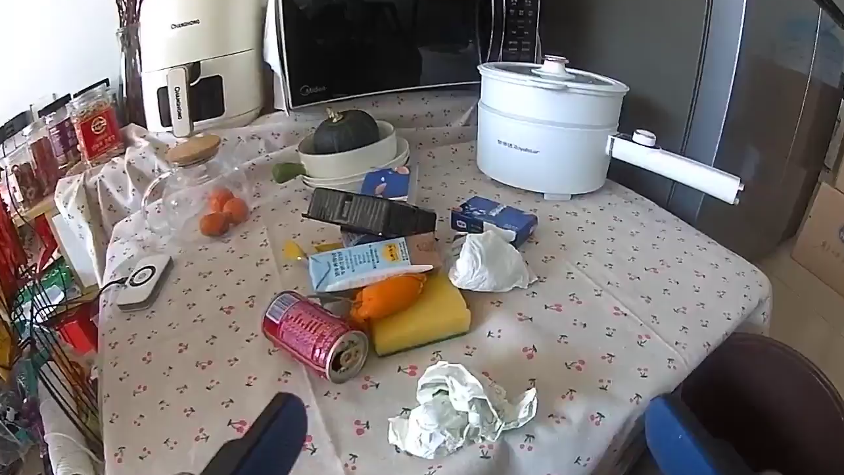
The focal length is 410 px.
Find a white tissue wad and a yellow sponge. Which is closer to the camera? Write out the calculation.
White tissue wad: at (461, 408), depth ~ 25.2 cm
Yellow sponge: at (439, 316), depth ~ 34.5 cm
Depths: 25.2 < 34.5
Closer: white tissue wad
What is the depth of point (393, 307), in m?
0.332
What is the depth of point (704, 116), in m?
0.567
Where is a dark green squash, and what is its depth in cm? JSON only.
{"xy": [351, 128], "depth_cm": 52.9}
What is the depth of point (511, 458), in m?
0.269
